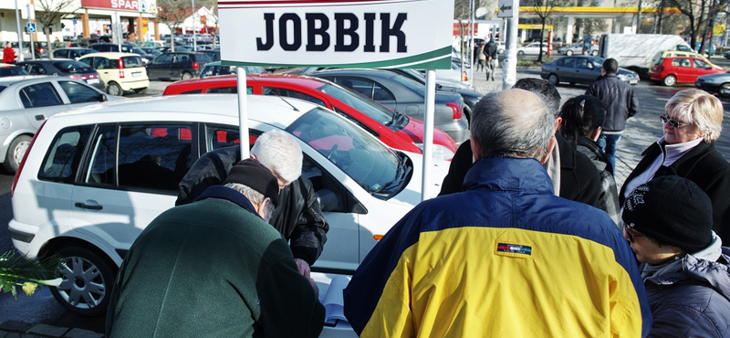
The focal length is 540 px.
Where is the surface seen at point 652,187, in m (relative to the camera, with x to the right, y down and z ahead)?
(1.05, 0.07, 1.95)

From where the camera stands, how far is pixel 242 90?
326cm

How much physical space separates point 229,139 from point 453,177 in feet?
6.30

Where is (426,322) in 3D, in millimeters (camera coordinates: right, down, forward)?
(167, 416, 1455)

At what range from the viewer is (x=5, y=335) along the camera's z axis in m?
3.82

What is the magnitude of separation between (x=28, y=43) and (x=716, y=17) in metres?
49.2

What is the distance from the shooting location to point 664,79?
24078 mm

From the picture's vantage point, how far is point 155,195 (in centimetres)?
379

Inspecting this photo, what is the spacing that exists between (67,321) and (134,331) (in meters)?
3.07

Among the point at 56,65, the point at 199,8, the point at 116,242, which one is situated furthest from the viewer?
the point at 199,8

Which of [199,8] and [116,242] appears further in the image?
[199,8]

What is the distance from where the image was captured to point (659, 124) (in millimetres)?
13312

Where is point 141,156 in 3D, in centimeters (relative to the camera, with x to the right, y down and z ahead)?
(-163, -9, 391)

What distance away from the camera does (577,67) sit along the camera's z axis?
23.2m

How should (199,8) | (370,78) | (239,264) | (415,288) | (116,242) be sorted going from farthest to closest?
1. (199,8)
2. (370,78)
3. (116,242)
4. (239,264)
5. (415,288)

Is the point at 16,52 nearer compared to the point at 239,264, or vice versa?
the point at 239,264

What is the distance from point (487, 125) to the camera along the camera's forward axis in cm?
165

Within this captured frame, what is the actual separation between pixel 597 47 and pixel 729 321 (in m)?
50.2

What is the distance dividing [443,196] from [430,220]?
0.35 feet

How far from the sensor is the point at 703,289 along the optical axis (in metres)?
1.75

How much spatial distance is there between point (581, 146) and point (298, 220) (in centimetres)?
181

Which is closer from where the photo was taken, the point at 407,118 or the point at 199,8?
the point at 407,118

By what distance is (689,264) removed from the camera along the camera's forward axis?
180 cm
